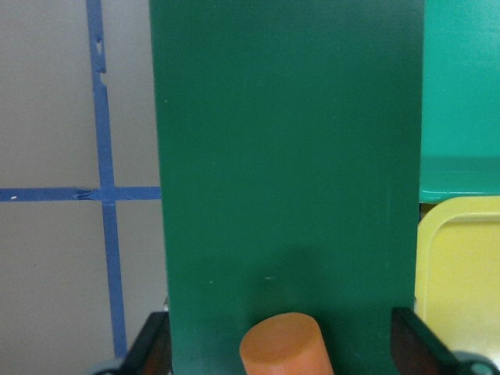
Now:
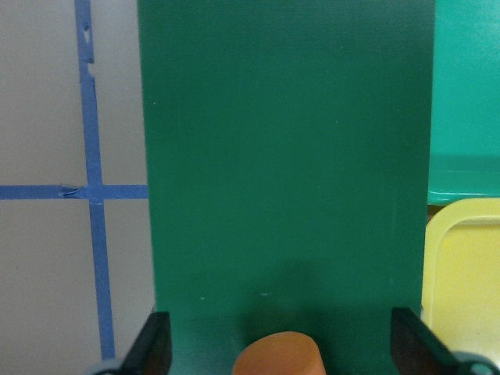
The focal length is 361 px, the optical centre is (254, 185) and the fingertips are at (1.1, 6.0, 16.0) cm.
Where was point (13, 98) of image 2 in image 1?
[29, 106]
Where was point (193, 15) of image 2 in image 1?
[201, 20]
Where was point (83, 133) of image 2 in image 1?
[96, 139]
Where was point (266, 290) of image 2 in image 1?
[270, 274]
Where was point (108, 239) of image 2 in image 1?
[120, 238]
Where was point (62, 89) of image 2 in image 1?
[76, 97]
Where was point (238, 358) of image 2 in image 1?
[245, 337]
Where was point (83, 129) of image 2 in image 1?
[95, 134]
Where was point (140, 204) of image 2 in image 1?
[150, 204]
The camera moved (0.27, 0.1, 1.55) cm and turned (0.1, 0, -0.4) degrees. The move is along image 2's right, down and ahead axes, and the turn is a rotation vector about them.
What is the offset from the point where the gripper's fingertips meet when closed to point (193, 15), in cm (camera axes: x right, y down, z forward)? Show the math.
Match in image 1: (201, 20)
Lens distortion: small
With the camera's turn undone = (201, 20) rotated by (-0.1, 0, 0.4) degrees = (202, 20)
Shift in x = 202 − 193 = 9 px, too small to triangulate
Depth by eye ≈ 17.8 cm
Right of the camera = (x − centre x) × depth ÷ focal length = (193 − 254) × 17.8 ÷ 361 = -3.0 cm
Down from the camera = (y − centre y) × depth ÷ focal length = (15 − 185) × 17.8 ÷ 361 = -8.4 cm
From the fingertips = (right, down, depth) − fingertips = (-3.0, -8.4, 17.8) − (1.1, 6.0, 16.0) = (-4.1, -14.4, 1.8) cm
Between the fingers? no
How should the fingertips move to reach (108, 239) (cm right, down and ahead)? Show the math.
Match in image 1: (120, 238)
Lens distortion: small
With the camera's turn undone = (120, 238) rotated by (-0.1, 0, 0.4) degrees = (120, 238)
Shift in x = 120 − 108 = 12 px
Pixels from centre = 120 − 254 = -134 px
Depth = (focal length × move right − pixels from centre × move ahead) ÷ shift = (361 × 0.27 − (-134) × 1.55) ÷ 12 = (97.47 − (-207.7)) ÷ 12 = 305.17 ÷ 12 = 25.4 cm
Right of the camera = (x − centre x) × depth ÷ focal length = (108 − 254) × 25.4 ÷ 361 = -10.3 cm
Down from the camera = (y − centre y) × depth ÷ focal length = (239 − 185) × 25.4 ÷ 361 = 3.8 cm
From the fingertips = (right, down, depth) − fingertips = (-10.3, 3.8, 25.4) − (1.1, 6.0, 16.0) = (-11.4, -2.2, 9.4) cm
Between the fingers? no
